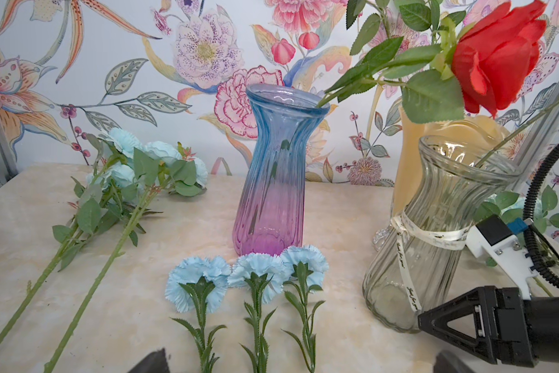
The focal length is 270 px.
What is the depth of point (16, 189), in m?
0.44
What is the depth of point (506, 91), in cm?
18.9
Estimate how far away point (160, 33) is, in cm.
46.0
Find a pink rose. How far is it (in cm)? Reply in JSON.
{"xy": [233, 105], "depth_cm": 54.2}
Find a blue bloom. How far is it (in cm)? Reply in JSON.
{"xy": [257, 263], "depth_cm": 32.7}
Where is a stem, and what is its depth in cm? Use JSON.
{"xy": [148, 195], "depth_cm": 41.6}
